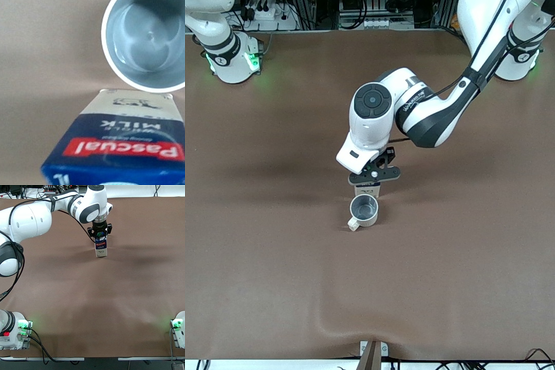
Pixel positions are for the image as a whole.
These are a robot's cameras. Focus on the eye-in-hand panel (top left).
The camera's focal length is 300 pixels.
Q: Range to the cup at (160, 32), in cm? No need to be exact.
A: 29 centimetres
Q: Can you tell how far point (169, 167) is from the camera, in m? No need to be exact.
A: 0.11 metres
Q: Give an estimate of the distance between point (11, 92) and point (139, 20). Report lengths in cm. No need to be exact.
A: 15 centimetres
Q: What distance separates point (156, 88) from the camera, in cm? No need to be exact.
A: 21 centimetres
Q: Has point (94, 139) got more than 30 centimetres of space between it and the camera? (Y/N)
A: N
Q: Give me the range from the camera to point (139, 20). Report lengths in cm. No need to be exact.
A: 29 centimetres
